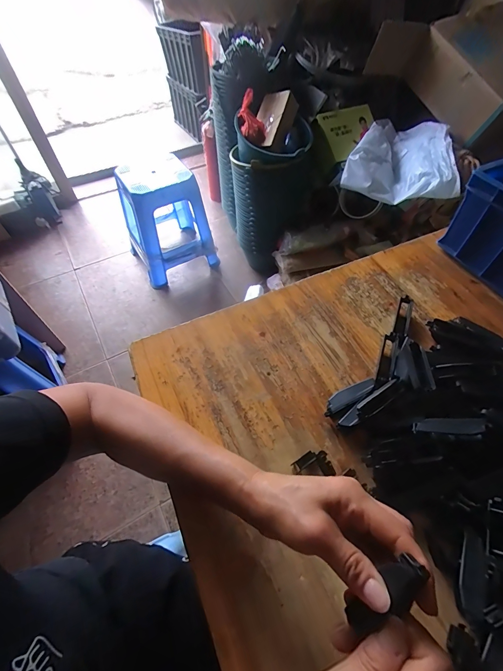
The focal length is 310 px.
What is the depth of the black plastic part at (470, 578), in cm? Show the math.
Edges: (476, 534), (470, 625)
Real span ≈ 7.8 cm
Span in the image = √((476 − 470)² + (625 − 534)²) = 91 px
Depth = focal length × real span ÷ span in the image = 310 × 7.8 ÷ 91 = 26.6 cm
